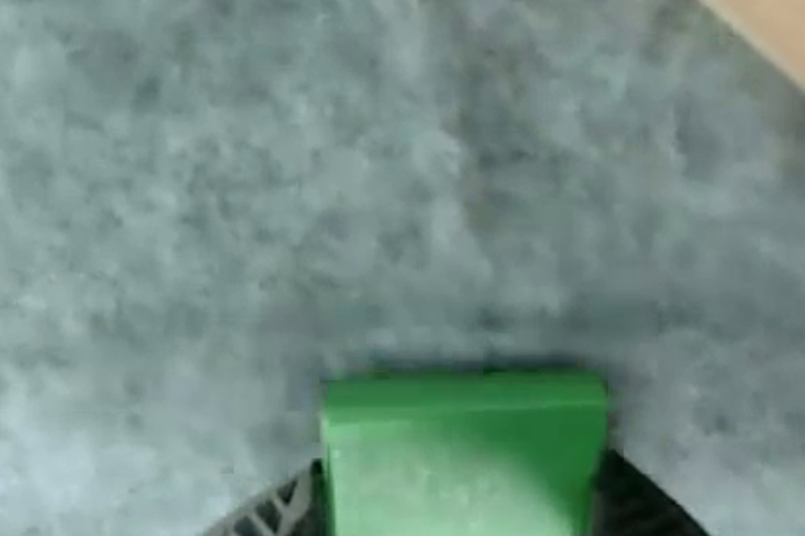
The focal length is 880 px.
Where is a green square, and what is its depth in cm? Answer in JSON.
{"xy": [464, 494], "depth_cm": 11.5}
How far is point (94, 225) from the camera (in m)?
0.105
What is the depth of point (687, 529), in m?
0.108
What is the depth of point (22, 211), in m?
0.104
